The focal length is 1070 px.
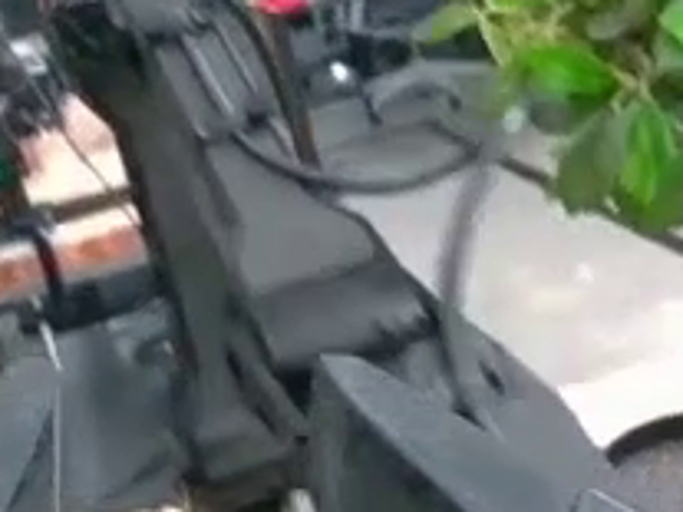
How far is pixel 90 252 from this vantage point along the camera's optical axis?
5.203 ft

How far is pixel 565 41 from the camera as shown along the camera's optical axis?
1.589 ft

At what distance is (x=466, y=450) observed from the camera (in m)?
0.087

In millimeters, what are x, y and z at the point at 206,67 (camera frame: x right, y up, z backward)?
(-62, 85, -485)

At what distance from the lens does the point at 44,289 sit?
1568mm

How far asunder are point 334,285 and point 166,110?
124 mm

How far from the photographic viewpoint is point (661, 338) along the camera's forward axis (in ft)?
9.257

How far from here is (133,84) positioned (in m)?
0.509

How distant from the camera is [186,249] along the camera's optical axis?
578 millimetres

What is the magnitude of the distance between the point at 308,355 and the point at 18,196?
1.407 metres

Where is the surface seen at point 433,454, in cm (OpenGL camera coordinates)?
(0.6, -1.5, -8.5)

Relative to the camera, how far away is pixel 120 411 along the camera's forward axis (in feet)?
8.256

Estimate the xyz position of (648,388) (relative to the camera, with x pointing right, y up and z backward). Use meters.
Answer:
(0.224, -0.100, -0.889)

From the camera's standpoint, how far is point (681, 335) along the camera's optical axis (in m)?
2.825

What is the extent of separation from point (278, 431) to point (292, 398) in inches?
0.55
